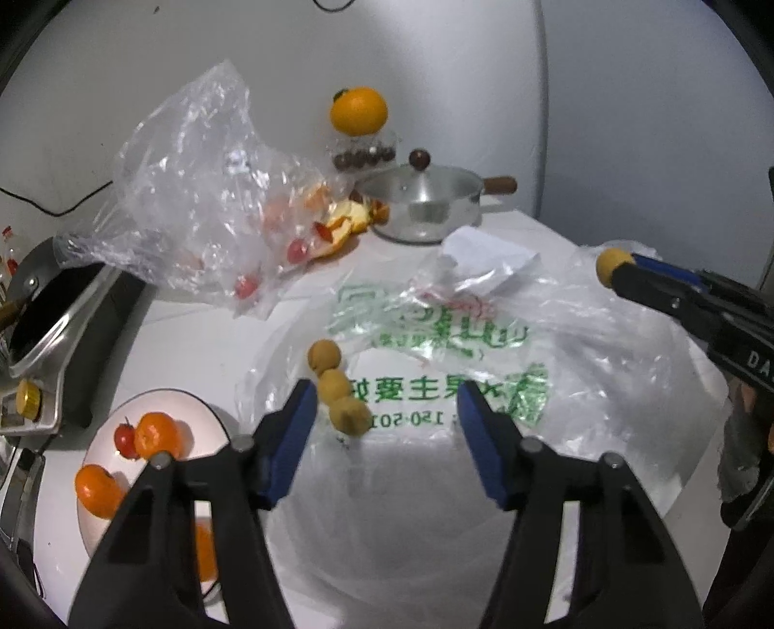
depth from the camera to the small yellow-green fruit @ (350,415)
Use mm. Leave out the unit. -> 177
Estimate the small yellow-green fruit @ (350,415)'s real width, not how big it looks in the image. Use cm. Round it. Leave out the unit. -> 3
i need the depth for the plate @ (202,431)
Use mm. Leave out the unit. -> 171
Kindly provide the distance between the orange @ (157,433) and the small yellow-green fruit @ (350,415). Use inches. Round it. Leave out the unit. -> 6
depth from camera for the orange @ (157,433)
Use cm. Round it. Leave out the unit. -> 15
